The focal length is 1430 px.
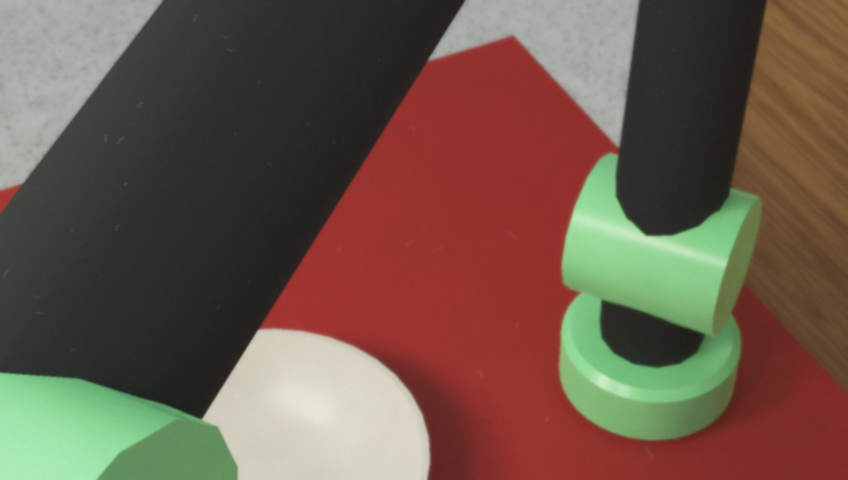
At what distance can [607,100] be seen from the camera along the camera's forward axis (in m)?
2.08

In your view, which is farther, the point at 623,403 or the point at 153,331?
the point at 623,403

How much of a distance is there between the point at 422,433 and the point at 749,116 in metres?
0.54

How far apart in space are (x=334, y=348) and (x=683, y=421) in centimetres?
16.8

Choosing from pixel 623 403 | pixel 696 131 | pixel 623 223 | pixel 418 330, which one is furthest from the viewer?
pixel 418 330

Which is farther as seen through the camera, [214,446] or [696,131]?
[696,131]

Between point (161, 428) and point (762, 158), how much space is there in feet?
3.02

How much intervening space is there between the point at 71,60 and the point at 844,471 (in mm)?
1738

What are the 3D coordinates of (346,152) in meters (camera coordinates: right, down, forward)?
(-0.014, -0.016, 0.266)

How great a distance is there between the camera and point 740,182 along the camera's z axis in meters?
1.12

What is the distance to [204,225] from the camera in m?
0.24

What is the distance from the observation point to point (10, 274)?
0.23 m

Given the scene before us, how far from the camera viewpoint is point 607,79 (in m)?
2.12

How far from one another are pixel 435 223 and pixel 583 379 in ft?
0.53

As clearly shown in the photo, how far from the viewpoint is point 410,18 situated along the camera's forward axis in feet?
0.90

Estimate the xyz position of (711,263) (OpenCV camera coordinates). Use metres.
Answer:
(0.122, 0.010, 0.607)

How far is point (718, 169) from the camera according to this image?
598mm

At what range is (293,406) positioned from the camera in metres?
0.69

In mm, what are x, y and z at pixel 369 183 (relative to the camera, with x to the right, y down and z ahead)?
(-31, -33, 822)

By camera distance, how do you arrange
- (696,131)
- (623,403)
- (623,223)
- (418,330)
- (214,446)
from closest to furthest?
(214,446)
(696,131)
(623,223)
(623,403)
(418,330)

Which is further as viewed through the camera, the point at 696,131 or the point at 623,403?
the point at 623,403

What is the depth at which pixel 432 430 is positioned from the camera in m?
0.69

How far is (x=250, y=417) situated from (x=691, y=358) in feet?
0.69
